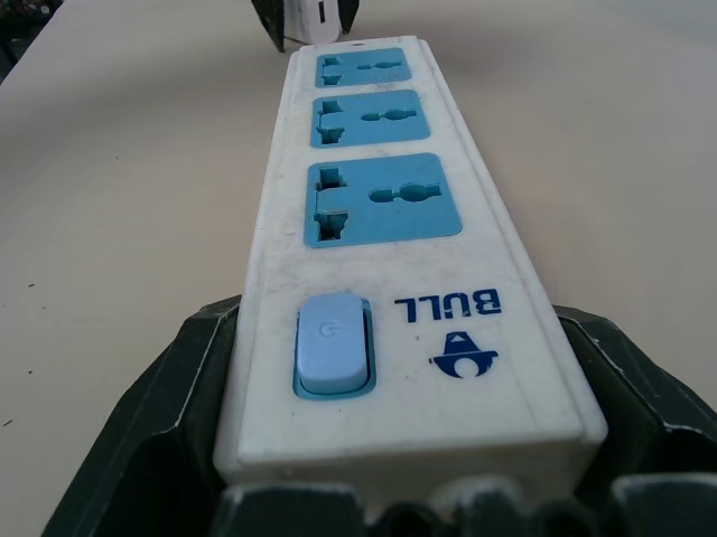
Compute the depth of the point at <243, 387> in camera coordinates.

Approximately 67 millimetres

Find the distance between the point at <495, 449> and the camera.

Approximately 60 millimetres

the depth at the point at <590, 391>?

Approximately 65 millimetres

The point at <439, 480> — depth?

Approximately 63 millimetres

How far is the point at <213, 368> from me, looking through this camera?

Approximately 66 millimetres

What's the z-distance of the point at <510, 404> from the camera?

Approximately 62 millimetres

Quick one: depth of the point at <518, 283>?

Approximately 77 millimetres

